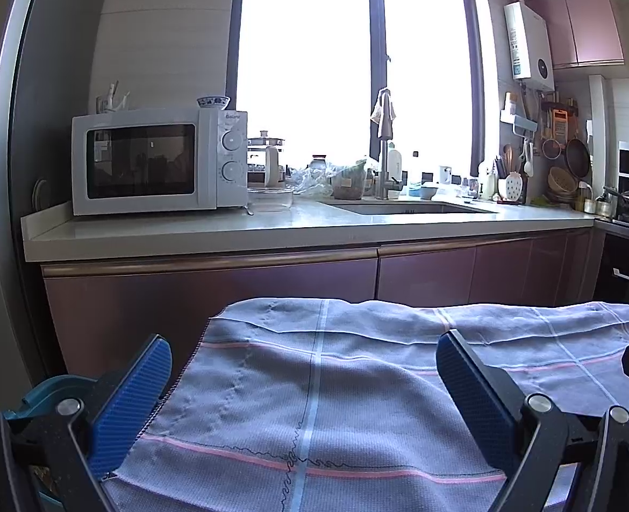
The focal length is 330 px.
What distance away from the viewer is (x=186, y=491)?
16.9 cm

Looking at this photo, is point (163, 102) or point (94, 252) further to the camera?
point (163, 102)

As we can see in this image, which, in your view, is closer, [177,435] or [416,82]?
[177,435]

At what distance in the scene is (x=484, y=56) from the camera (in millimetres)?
1543

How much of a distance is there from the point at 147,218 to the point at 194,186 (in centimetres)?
13.7

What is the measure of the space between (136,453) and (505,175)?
1925mm

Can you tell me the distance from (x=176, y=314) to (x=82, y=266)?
211 millimetres

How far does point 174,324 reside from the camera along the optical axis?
23.94 inches

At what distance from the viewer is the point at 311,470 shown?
201 millimetres

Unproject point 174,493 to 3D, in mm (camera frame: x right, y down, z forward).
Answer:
(-91, 160, 164)

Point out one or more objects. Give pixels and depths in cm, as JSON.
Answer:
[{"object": "counter", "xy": [246, 233], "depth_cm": 61.9}, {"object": "microwave", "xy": [157, 161], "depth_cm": 70.1}]

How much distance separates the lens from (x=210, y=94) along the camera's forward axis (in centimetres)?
103.7

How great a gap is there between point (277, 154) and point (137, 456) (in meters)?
0.958

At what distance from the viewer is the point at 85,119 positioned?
0.604m

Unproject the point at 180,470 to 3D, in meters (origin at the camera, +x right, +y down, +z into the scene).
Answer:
(-0.093, 0.154, 0.185)

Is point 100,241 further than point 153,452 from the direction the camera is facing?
Yes

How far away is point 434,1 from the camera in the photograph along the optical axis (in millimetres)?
1403

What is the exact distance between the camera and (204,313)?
62.3cm
